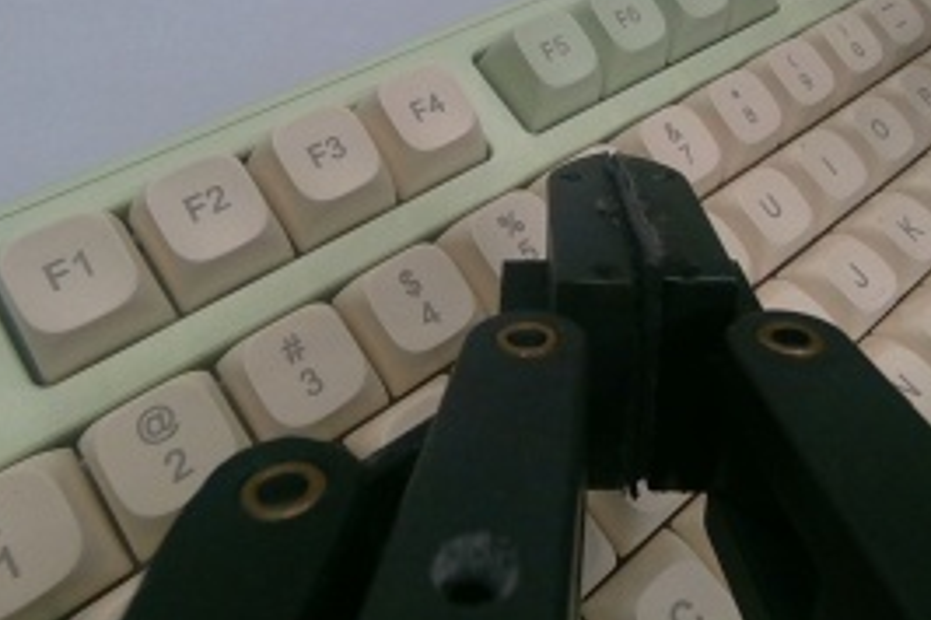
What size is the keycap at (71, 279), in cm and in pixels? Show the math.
Actual size ~ 1.8 cm
Edge pixels: (46, 228), (107, 350)
Size in the image = sqrt((107 - 46)**2 + (350 - 228)**2) = 136 px
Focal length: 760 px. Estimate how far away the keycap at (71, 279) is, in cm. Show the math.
Depth = focal length * actual size / size in the image = 760 * 1.8 / 136 = 10.1 cm
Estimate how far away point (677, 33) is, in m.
0.155
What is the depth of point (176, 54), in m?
0.167
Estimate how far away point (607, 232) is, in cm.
8.8
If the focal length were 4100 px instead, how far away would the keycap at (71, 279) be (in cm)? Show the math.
Depth = focal length * actual size / size in the image = 4100 * 1.8 / 136 = 54.3 cm
